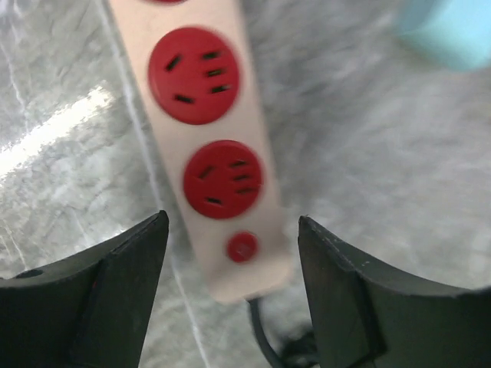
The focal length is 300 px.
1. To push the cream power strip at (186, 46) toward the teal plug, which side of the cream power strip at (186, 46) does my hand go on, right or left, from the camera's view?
left
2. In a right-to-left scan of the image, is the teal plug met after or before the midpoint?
before
